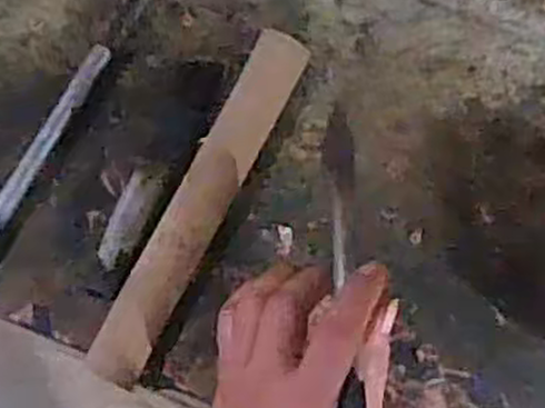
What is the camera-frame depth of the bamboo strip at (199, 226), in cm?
50.4
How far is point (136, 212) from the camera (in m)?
0.490
